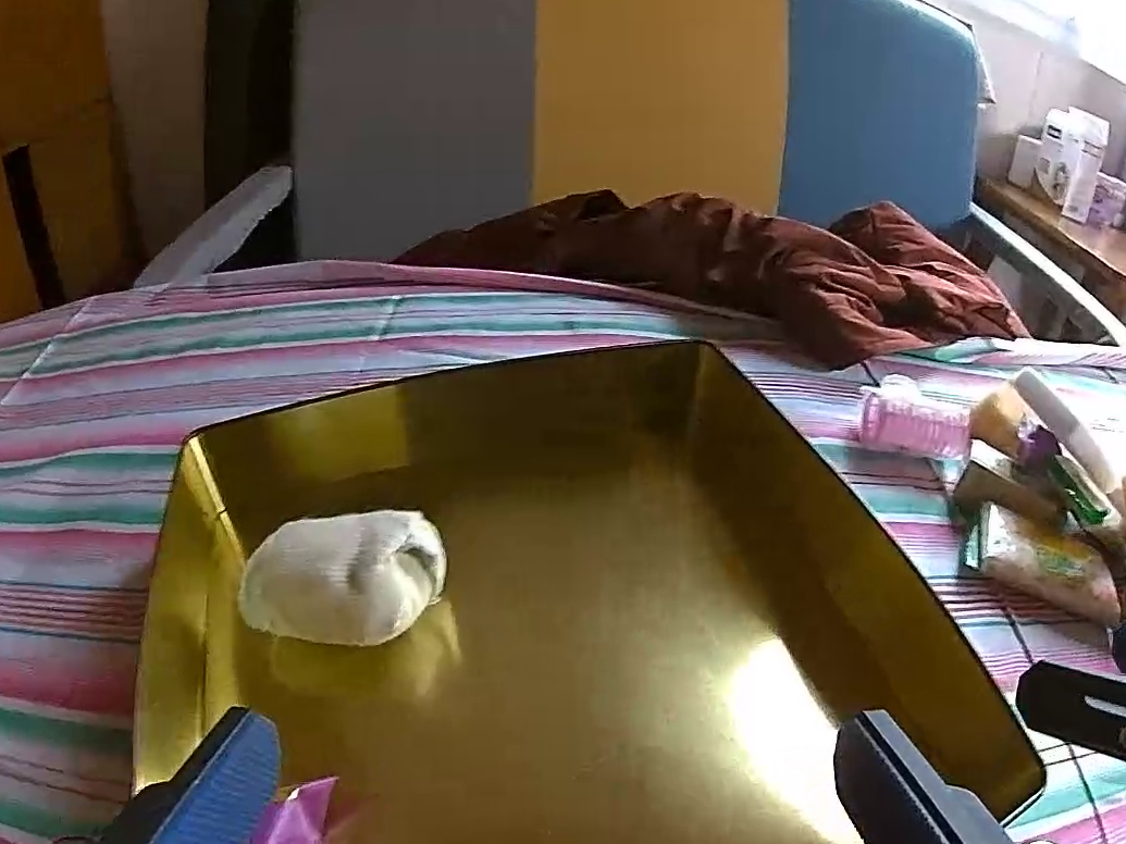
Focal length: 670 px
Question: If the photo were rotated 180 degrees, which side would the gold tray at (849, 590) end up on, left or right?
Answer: left

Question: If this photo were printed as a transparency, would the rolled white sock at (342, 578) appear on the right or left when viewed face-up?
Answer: left

